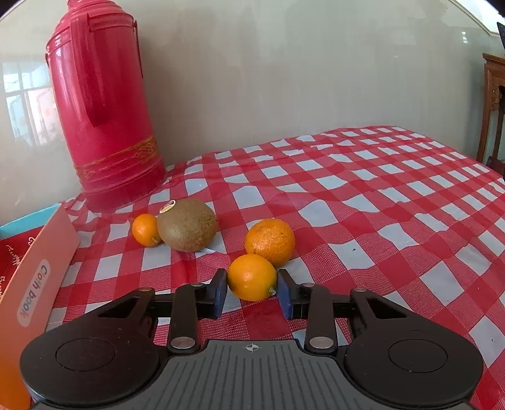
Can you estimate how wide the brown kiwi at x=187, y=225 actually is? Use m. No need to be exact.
0.06
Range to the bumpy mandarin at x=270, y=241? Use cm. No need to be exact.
17
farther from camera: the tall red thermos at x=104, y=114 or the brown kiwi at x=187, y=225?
tall red thermos
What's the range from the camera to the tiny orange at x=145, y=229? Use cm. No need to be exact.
21
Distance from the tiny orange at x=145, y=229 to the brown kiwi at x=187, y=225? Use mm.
52
